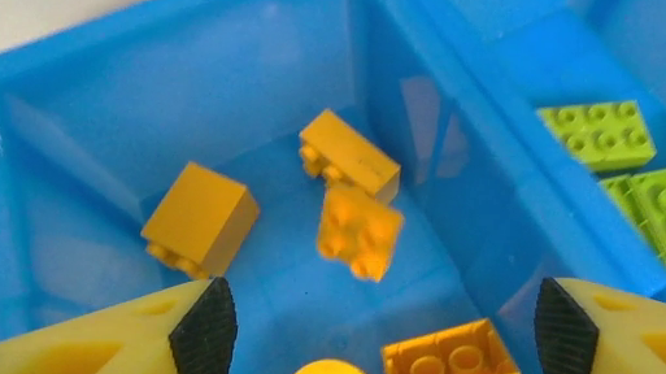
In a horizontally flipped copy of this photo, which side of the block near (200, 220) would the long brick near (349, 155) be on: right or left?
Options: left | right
left
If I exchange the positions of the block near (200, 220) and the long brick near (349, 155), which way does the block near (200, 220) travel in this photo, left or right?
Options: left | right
right
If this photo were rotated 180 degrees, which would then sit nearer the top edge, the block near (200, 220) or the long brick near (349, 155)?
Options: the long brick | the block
the block
